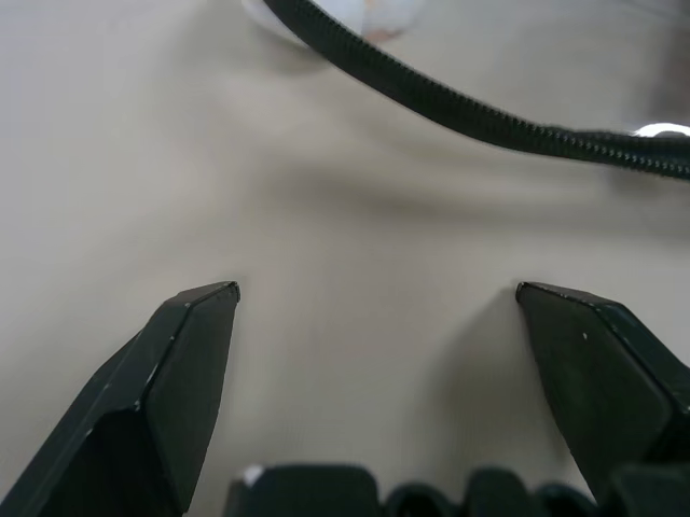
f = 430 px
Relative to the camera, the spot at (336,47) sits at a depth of 11 centimetres.
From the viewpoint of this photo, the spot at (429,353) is 10 centimetres away.
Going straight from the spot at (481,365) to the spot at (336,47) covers 9 centimetres.
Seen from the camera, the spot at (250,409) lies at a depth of 10 centimetres.
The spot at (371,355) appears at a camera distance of 10 centimetres.
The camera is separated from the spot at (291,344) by 11 centimetres.
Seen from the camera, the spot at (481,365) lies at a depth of 10 centimetres.
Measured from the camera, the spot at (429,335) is 10 centimetres away.
